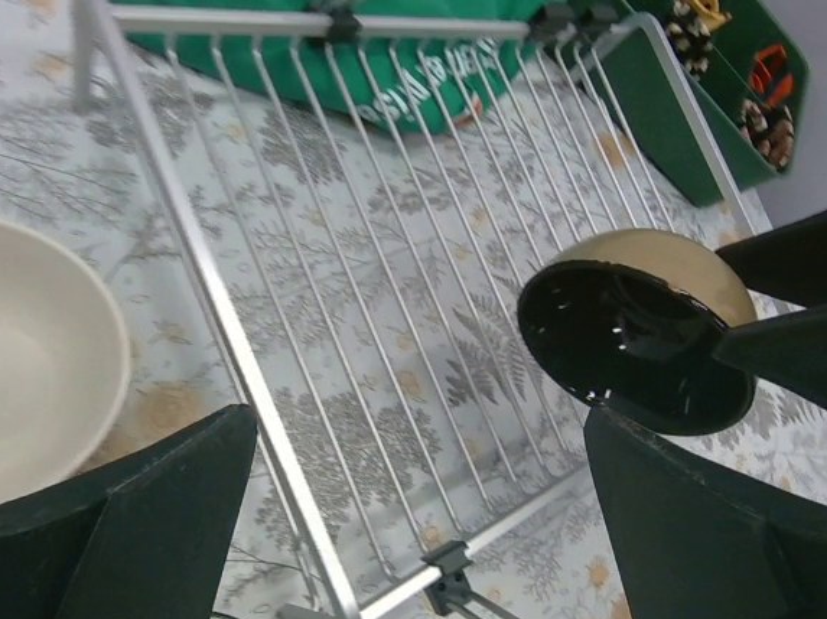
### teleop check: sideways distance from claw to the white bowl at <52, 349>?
0.175 m left

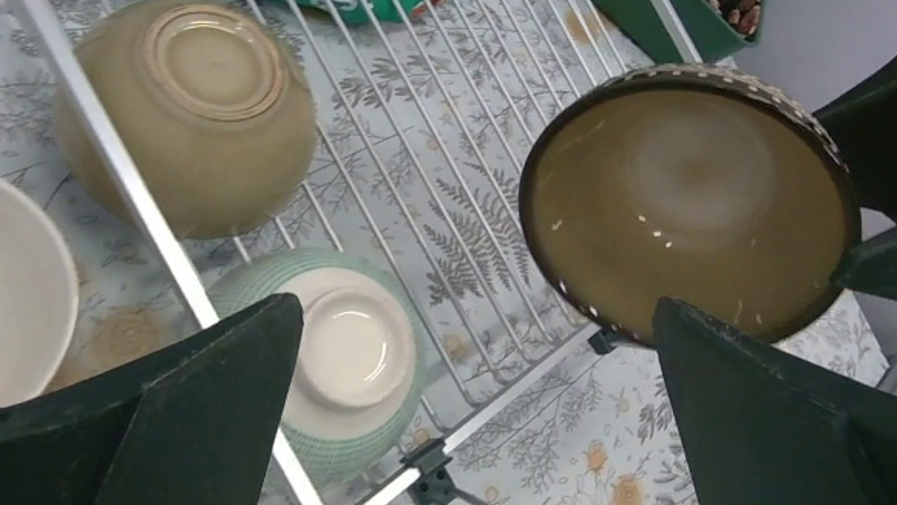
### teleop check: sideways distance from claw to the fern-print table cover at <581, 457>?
0.068 m right

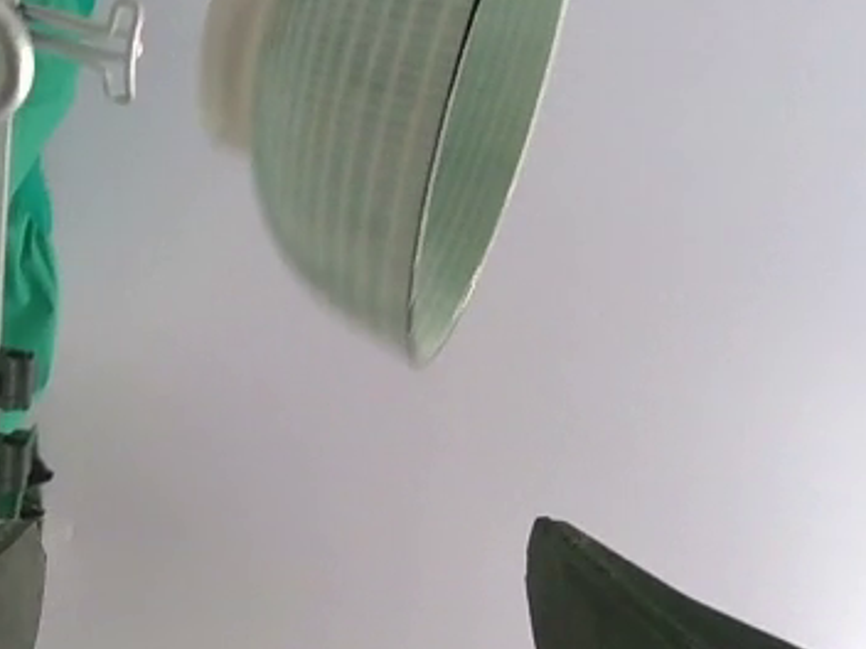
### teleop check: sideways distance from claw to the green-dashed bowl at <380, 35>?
0.015 m right

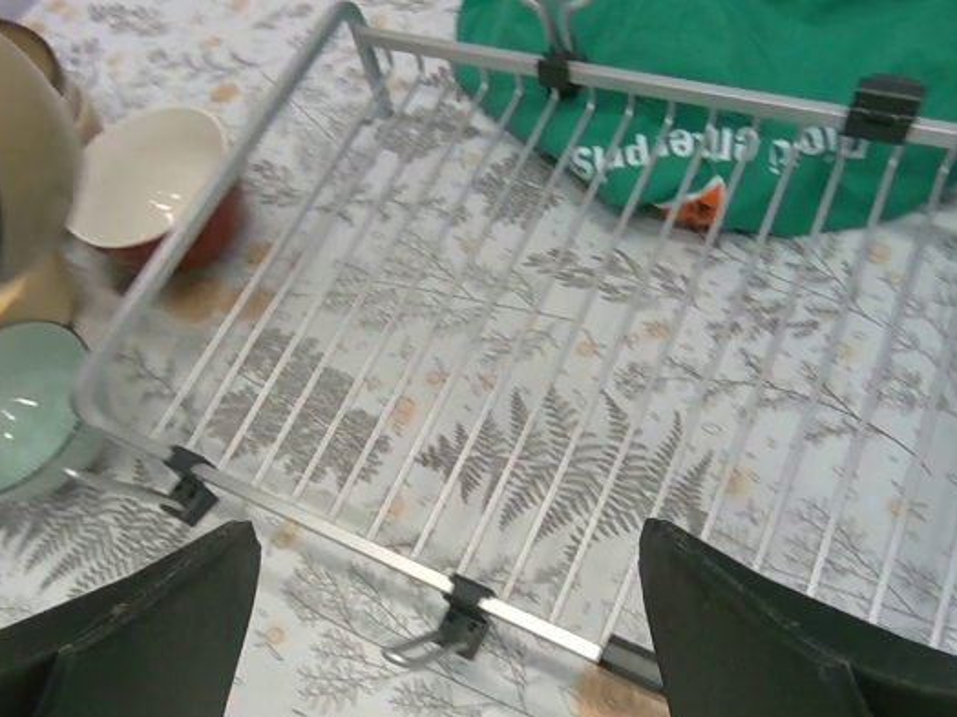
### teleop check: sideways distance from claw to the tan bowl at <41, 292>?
0.256 m left

